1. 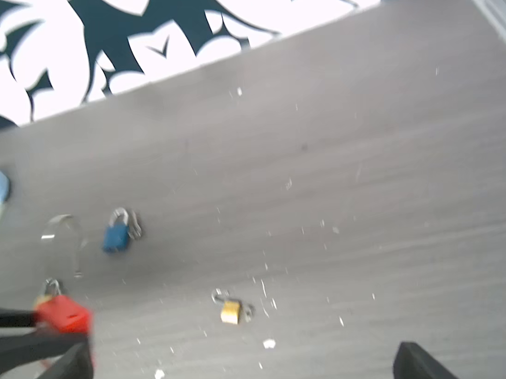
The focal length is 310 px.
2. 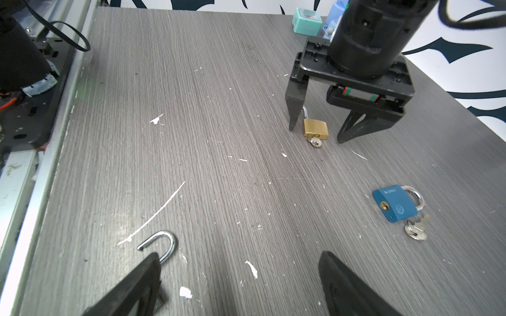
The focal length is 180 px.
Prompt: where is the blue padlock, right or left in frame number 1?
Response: left

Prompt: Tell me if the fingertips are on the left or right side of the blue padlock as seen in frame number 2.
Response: left

